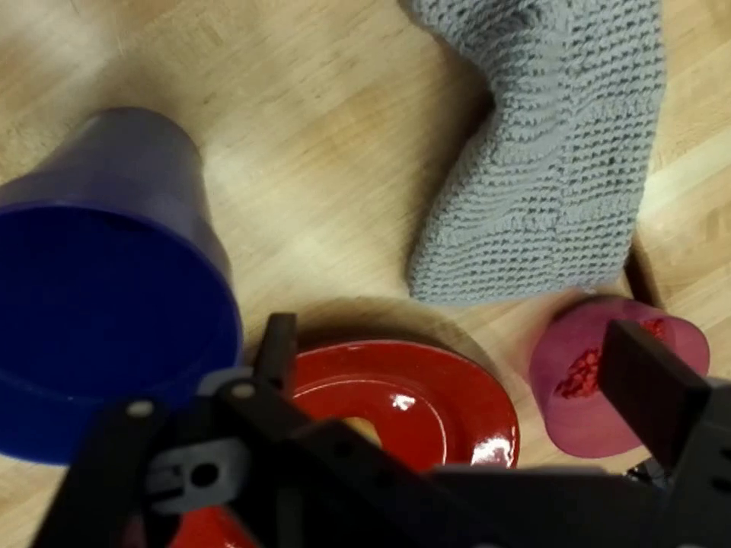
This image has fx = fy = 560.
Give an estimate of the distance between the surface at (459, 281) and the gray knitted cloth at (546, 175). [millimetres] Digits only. 77
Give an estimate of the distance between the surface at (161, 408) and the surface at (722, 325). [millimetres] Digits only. 456
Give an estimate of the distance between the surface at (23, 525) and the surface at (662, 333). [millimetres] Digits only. 446
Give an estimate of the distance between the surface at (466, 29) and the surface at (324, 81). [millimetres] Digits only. 73
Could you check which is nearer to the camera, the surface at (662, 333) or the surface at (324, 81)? surface at (324, 81)
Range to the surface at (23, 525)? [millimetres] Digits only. 371
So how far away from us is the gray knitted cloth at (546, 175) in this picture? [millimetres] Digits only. 319
